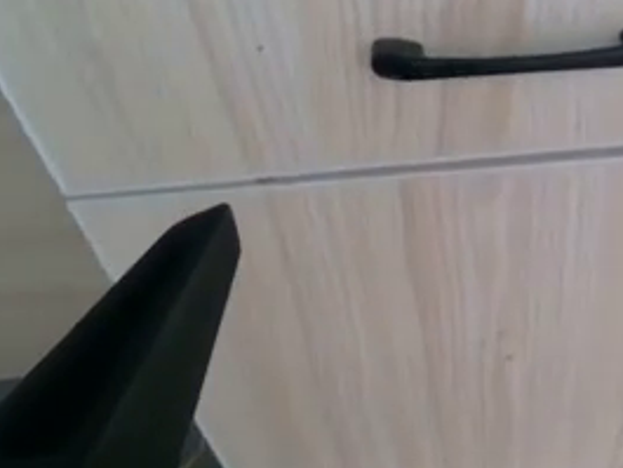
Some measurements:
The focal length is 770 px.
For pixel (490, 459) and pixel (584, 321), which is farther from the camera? pixel (490, 459)
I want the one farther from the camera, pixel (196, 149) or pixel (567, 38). pixel (196, 149)
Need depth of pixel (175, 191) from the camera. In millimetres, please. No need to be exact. 411 mm
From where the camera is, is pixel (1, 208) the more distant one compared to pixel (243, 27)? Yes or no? yes
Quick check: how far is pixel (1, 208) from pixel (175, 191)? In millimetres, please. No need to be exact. 697 mm
